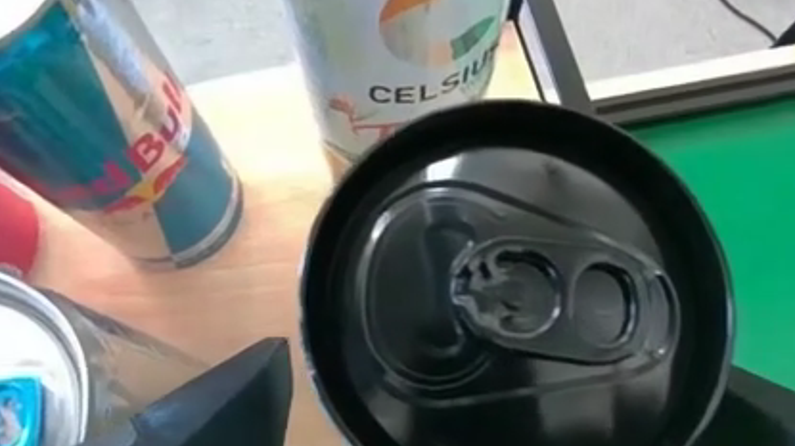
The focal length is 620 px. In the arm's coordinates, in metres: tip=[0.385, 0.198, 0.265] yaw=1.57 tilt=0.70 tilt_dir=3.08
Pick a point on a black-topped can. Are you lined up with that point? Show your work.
Black-topped can: at (516, 299)
Going straight down, the gripper lands at: (472, 367)
Gap right in the picture ≈ 0.003 m
Gap up in the picture ≈ 0.005 m
Picture right, in the arm's axes = (cos(yaw), sin(yaw)) = (cos(1.57), sin(1.57)) = (0.001, 1.000)
Picture up, in the arm's axes = (-sin(yaw), cos(yaw)) = (-1.000, 0.001)
Move = gap right * picture right + gap up * picture up = 0.003 * (0.001, 1.000) + 0.005 * (-1.000, 0.001) = (-0.005, 0.003) m
New position = tip + move = (0.385, 0.198) + (-0.005, 0.003) = (0.380, 0.201) m
Length of the move = sqrt((-0.005)^2 + 0.003^2) = 0.006 m
Lined up (within 0.02 m)? 0.006 < 0.02, so yes
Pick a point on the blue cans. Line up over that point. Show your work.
Blue cans: at (29, 64)
Going straight down, the gripper lands at: (472, 367)
Gap right in the picture ≈ -0.086 m
Gap up in the picture ≈ 0.058 m
Picture right, in the arm's axes = (cos(yaw), sin(yaw)) = (cos(1.57), sin(1.57)) = (0.001, 1.000)
Picture up, in the arm's axes = (-sin(yaw), cos(yaw)) = (-1.000, 0.001)
Move = gap right * picture right + gap up * picture up = -0.086 * (0.001, 1.000) + 0.058 * (-1.000, 0.001) = (-0.058, -0.086) m
New position = tip + move = (0.385, 0.198) + (-0.058, -0.086) = (0.327, 0.112) m
Length of the move = sqrt((-0.058)^2 + (-0.086)^2) = 0.104 m
Lined up before the move (within 0.02 m)? 0.104 >= 0.02, so no
